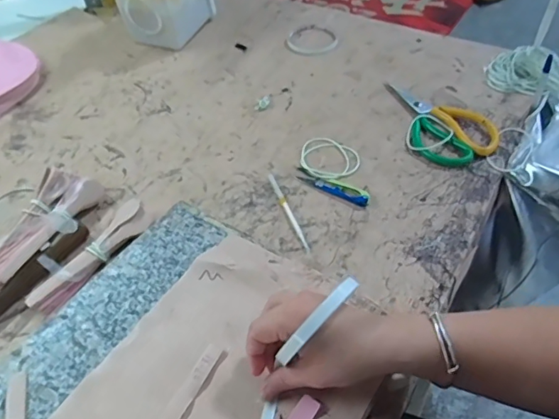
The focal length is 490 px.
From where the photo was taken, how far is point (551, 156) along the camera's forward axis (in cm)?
62.0

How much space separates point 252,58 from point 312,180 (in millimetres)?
286

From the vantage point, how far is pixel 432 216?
55.2 centimetres

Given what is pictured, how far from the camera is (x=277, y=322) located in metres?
0.386

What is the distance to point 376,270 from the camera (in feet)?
1.685

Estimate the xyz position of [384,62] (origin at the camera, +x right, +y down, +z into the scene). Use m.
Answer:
(0.159, -0.221, 0.740)

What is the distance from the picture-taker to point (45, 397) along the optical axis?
434 mm

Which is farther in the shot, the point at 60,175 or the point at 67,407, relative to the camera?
the point at 60,175

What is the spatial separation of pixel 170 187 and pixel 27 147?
225mm

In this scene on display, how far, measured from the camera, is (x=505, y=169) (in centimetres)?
58.8

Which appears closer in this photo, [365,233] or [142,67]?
[365,233]

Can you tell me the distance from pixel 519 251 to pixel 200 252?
421mm

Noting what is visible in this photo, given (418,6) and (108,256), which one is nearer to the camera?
(108,256)

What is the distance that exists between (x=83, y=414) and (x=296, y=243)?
10.19 inches

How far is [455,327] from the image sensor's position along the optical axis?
1.265 feet

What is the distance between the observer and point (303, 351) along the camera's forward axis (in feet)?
1.268

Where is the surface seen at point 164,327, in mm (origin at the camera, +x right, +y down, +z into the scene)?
(-108, 111, 469)

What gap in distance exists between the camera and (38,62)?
781 mm

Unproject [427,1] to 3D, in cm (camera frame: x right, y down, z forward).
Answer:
(64.7, -90.7, 212.9)

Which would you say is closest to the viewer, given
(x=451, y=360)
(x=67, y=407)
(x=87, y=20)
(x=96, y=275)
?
(x=451, y=360)

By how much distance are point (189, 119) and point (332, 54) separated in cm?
25.2

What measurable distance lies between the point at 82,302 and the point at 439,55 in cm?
61.0

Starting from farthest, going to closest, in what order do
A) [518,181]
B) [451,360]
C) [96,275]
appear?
[518,181] > [96,275] > [451,360]
